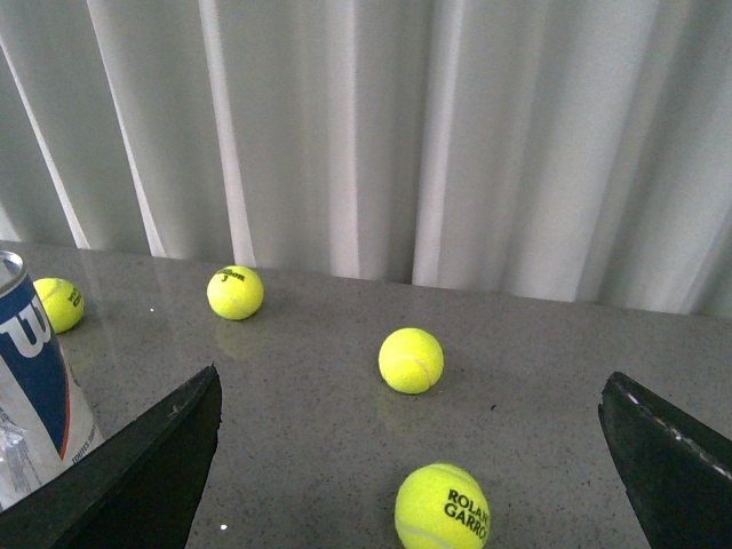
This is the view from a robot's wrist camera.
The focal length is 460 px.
I'm checking: the surface at [106, 229] further than 1m from the camera?
[A] No [B] Yes
A
Figure out whether the surface at [166, 191] or the surface at [708, 347] is nearer the camera.
[A] the surface at [166, 191] [B] the surface at [708, 347]
B
So how far away from us is the surface at [412, 110] in this picture?
[A] 2.697m [B] 0.260m [C] 0.567m [D] 1.236m
C
What's the range from the camera to the surface at [236, 143]?
[A] 1.272m [B] 0.594m
B
Could you estimate how far the surface at [411, 395] is from the camera?
[A] 0.245m [B] 0.479m [C] 0.125m [D] 0.064m
B
